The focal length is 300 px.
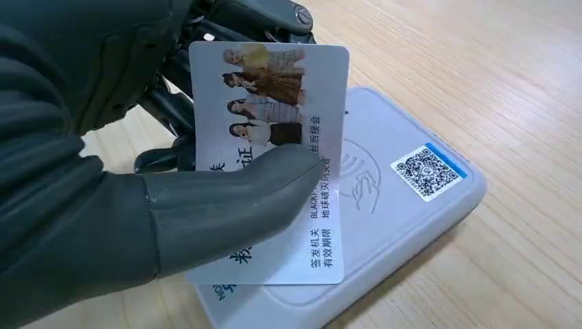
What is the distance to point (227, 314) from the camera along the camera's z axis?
117 mm

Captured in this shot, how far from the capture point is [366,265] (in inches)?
4.99

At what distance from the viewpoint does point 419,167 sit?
158 millimetres

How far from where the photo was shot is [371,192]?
0.147m

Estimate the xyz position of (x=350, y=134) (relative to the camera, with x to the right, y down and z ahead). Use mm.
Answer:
(30, -20, 171)

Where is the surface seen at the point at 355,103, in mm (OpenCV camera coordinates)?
(37, -43, 189)

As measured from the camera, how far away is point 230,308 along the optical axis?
11.8 cm

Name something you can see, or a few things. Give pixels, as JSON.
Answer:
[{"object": "sensor", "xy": [405, 205]}, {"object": "card", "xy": [274, 138]}]

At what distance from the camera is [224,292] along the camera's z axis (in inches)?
4.75

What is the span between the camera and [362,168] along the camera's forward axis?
15.6 cm

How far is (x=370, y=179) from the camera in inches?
5.99
